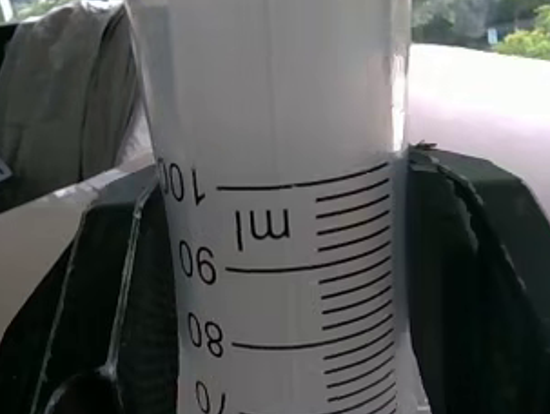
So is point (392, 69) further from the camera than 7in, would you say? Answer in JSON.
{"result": false}

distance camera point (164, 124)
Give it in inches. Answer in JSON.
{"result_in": 3.4}

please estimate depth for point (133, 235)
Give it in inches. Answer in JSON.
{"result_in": 3.2}

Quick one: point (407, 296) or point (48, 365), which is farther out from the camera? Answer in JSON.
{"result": "point (407, 296)"}

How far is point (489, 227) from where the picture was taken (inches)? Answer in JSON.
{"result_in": 3.0}

